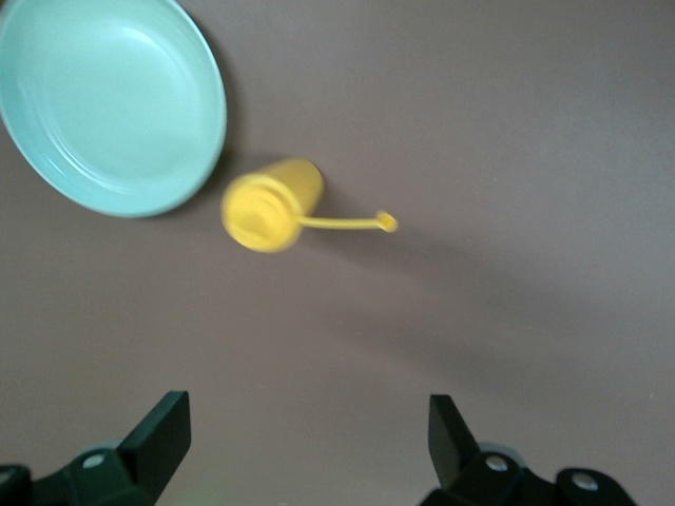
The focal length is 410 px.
Which is nearer in depth, the yellow bottle seen at x=270, y=203 or the brown tabletop seen at x=506, y=117?
Answer: the yellow bottle
Is the spot at x=426, y=332 more in the foreground than the spot at x=265, y=97?
Answer: no
What's the camera depth reading for the mint-green plate seen at x=111, y=100? No need to be exact.
Answer: 36 centimetres
Is the spot at x=124, y=481 nearer the camera than the spot at x=213, y=375 is?
Answer: yes
In this picture, how far from the camera is the spot at x=537, y=352? No need to be exact.
Answer: 43 centimetres
Estimate the distance from the camera to the spot at x=187, y=261. No need to be exact.
Answer: 42 centimetres
I want to know how far the spot at x=234, y=255 is from the camera. No need to be exact.
Answer: 41 centimetres
